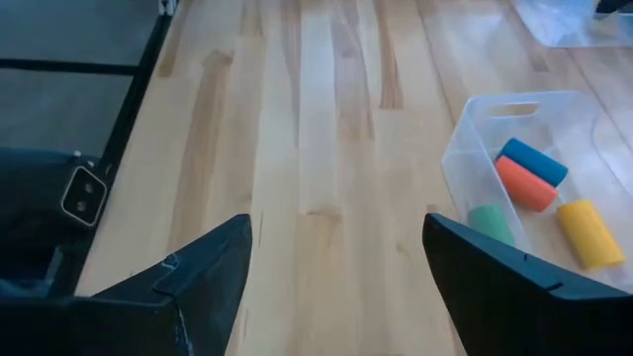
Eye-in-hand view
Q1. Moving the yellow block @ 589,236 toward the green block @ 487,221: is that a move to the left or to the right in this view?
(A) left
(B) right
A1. (A) left

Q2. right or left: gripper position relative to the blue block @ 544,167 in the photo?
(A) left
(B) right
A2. (A) left

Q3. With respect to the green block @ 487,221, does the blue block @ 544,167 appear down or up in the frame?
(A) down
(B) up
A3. (B) up

